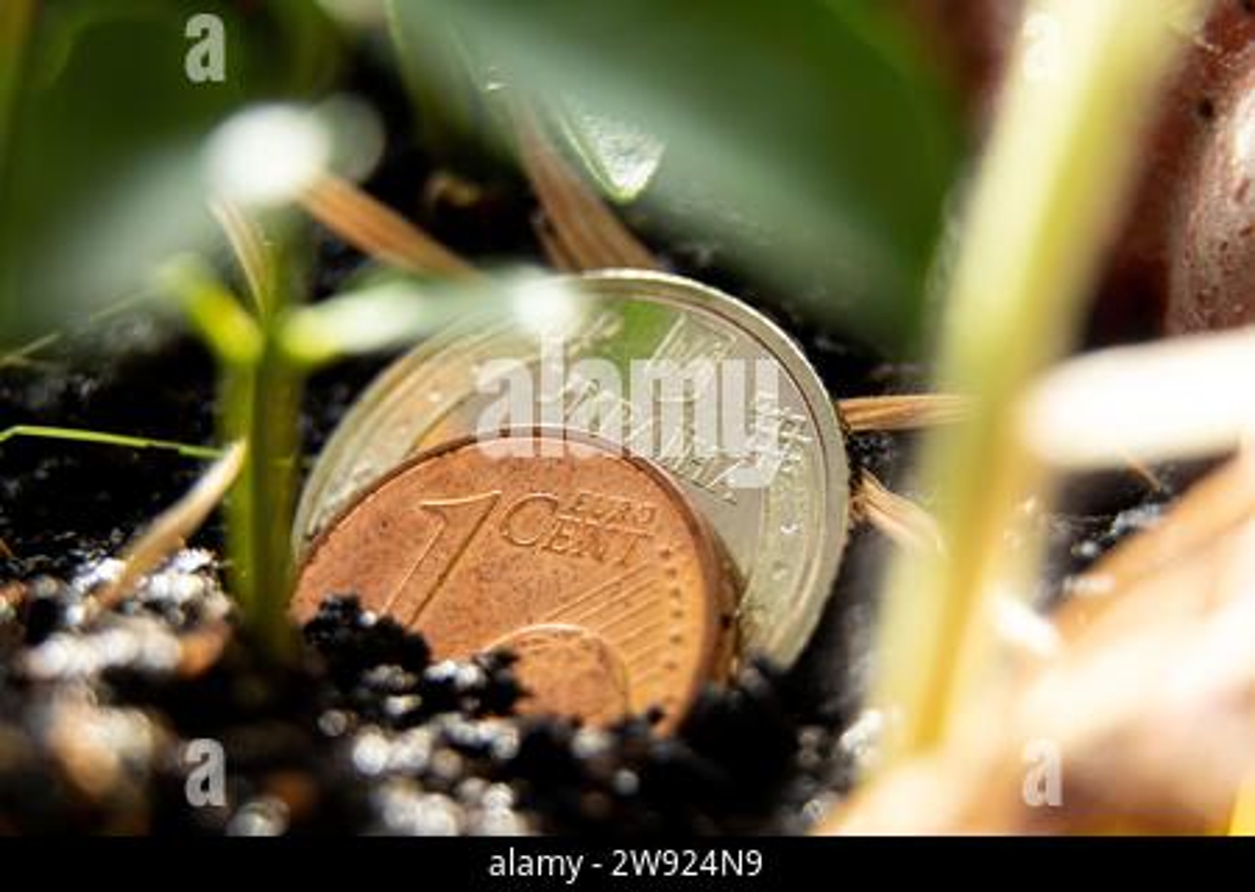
Say which is more distant from the camera: pixel (949, 678) or the silver coin at (573, 388).
(A) the silver coin at (573, 388)
(B) pixel (949, 678)
Answer:
A
Estimate how far from the lens the plant stem at (269, 455) is.
(A) 9.7 centimetres
(B) 20.2 centimetres
Answer:
A
Pixel (1161, 767) closer than 4 centimetres to the lens?
(A) Yes
(B) No
Answer:
B
What is the depth value of the one euro cent coin at (539, 572)?
(A) 4.9 centimetres
(B) 9.6 centimetres
Answer:
B
Depth of pixel (681, 101) from the viewer?
(A) 10.2 centimetres
(B) 19.2 centimetres
Answer:
A
